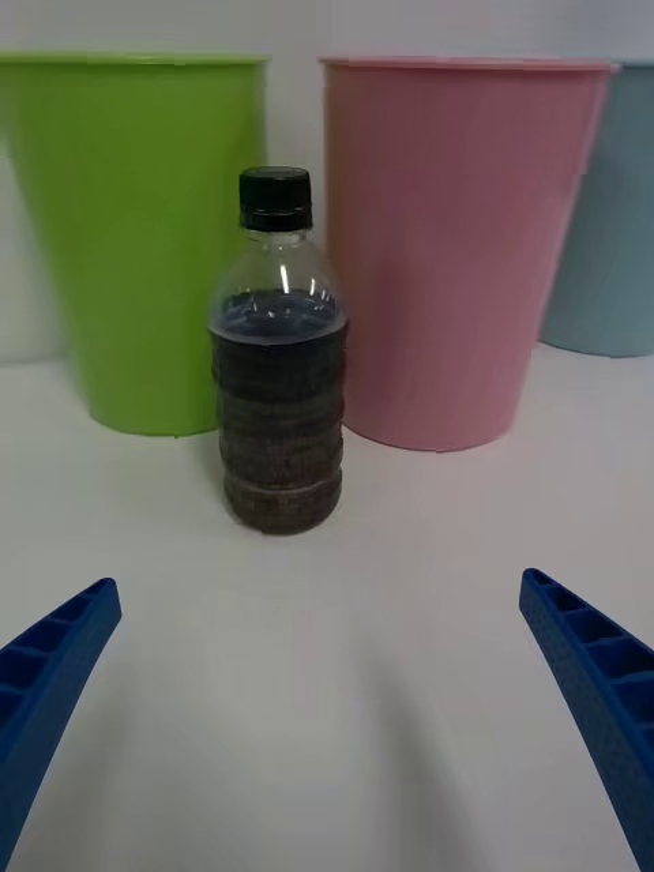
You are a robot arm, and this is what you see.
the PET bottle end-to-end length (cm) ... 18.4
the PET bottle grip opening (cm) ... 6.2
